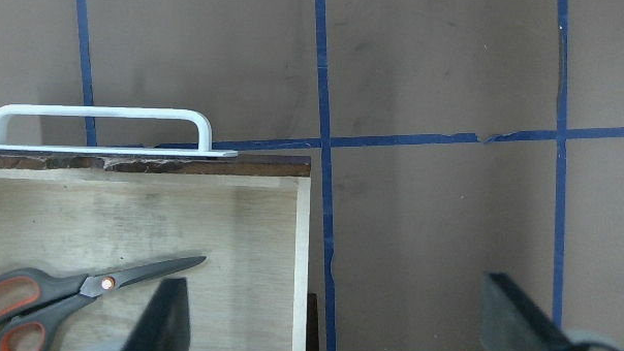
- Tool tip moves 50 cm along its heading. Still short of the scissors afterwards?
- no
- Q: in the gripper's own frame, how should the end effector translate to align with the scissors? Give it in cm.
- left by 22.5 cm and down by 10.8 cm
